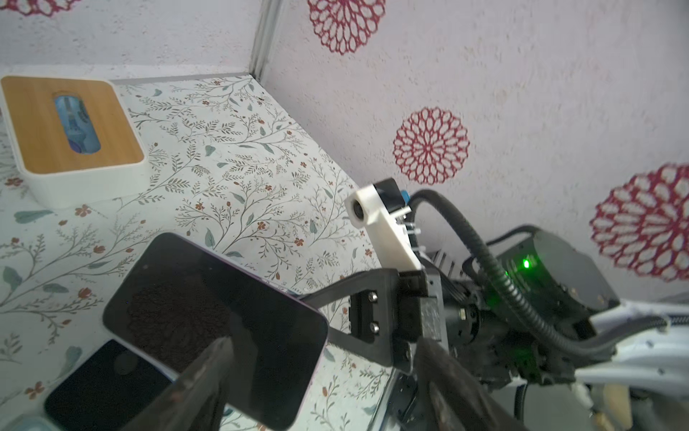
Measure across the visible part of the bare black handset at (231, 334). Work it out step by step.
Physical size ≈ 14.3 cm
Edge pixels: (126, 275), (311, 379)
Size in the image = √((311 - 126)² + (379 - 275)²) = 212 px
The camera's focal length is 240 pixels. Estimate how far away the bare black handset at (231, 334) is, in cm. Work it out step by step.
Depth = focal length × physical size / size in the image = 240 × 14.3 / 212 = 16.2 cm
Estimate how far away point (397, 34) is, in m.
0.52
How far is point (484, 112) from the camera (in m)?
0.49
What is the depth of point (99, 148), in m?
0.33
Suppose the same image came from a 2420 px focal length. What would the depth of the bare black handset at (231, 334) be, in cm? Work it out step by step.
Depth = focal length × physical size / size in the image = 2420 × 14.3 / 212 = 163.2 cm
